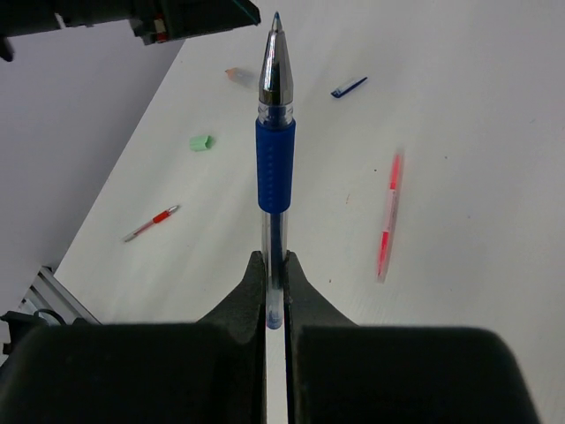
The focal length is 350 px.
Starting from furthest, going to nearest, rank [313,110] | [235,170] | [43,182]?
1. [43,182]
2. [235,170]
3. [313,110]

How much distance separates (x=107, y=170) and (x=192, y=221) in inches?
14.02

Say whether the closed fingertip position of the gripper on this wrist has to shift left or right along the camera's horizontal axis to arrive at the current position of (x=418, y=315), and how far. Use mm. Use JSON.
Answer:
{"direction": "right", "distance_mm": 130}

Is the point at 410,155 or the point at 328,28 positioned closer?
the point at 410,155

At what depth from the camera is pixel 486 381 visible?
0.103 ft

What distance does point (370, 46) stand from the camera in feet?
1.553

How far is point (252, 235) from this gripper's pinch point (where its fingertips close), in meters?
0.308

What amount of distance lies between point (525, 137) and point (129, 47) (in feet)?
2.414

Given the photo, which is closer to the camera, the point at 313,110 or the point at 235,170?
the point at 313,110

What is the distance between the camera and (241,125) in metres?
0.548

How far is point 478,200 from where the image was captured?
33.0 cm

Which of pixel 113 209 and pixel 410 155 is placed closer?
pixel 410 155

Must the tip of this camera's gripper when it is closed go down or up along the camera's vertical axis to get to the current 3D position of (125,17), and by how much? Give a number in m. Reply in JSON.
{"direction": "up", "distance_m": 0.179}

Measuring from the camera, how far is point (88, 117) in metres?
0.698

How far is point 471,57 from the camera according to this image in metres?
0.390

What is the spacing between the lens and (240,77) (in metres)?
0.597

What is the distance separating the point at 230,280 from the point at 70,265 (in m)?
0.397

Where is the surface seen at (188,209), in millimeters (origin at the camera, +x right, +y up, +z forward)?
(-144, 5, 539)

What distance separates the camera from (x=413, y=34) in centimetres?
44.5

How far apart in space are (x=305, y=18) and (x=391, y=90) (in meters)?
0.242

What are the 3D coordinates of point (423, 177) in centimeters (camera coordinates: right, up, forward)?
(15.2, 3.8, 36.7)

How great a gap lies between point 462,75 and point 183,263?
1.417 feet

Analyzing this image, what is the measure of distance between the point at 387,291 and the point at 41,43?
0.707m

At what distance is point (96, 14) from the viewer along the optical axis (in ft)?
0.875

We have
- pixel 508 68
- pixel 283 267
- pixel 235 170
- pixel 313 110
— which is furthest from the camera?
pixel 235 170

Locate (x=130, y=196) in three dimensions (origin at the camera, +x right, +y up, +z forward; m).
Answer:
(-0.278, 0.030, 0.635)

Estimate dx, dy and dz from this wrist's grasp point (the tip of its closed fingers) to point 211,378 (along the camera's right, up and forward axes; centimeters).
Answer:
(-0.6, 0.3, -11.2)
